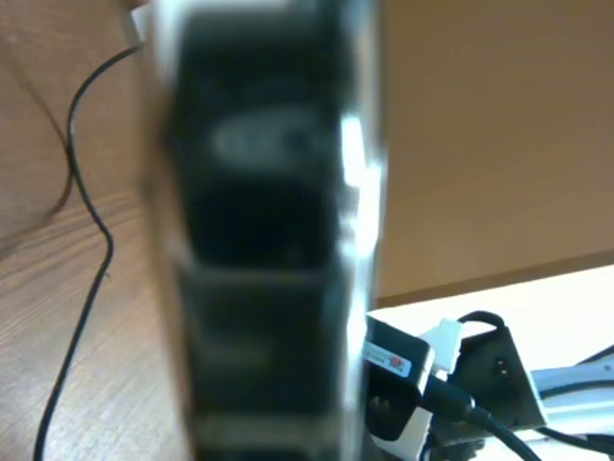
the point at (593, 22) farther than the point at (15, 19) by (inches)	18.3
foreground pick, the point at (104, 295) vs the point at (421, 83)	point at (104, 295)
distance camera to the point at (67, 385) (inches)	12.4
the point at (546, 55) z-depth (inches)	33.3
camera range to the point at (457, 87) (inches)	34.5
